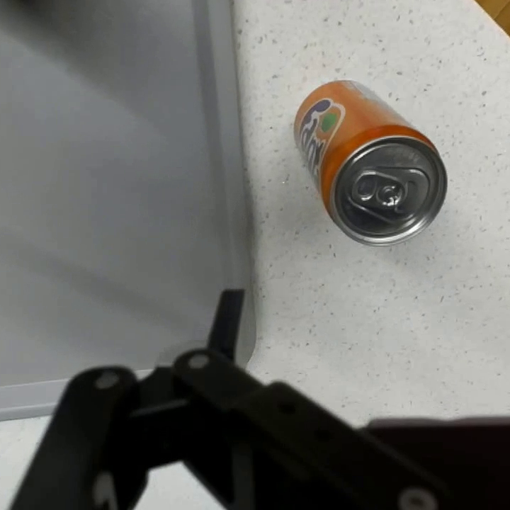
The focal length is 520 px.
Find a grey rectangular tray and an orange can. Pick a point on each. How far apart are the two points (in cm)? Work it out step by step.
Grey rectangular tray: at (40, 250), depth ≈ 32.9 cm
Orange can: at (373, 161), depth ≈ 22.2 cm
Offset in the image plane ≈ 19.8 cm
Depth offset = 32.9 − 22.2 = 10.7 cm
Straight-line distance = √(offset in the image plane² + depth offset²) = √(19.8² + 10.7²) = 22.5 cm
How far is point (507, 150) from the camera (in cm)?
34.3
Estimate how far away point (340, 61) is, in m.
0.300
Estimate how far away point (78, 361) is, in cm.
37.8
